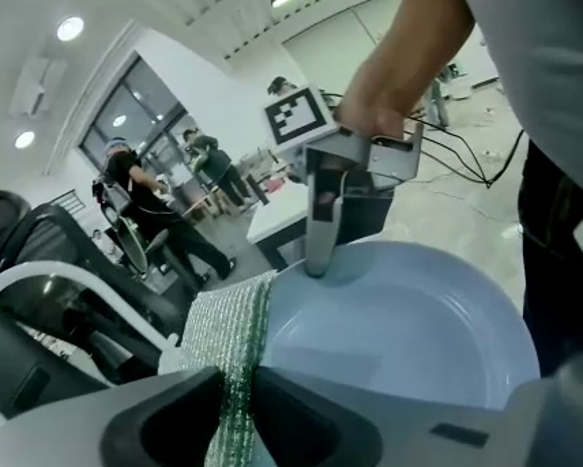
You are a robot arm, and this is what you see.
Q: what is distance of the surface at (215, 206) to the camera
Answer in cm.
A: 459.1 centimetres, roughly.
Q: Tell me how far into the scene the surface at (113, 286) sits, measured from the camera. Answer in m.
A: Its depth is about 0.459 metres.
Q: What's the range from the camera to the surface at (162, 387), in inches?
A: That's 2.1 inches.
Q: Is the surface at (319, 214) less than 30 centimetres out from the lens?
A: Yes.
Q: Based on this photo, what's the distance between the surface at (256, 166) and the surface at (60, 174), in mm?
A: Somewhere around 6339 millimetres.
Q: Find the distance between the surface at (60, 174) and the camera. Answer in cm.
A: 393.2 centimetres from the camera.
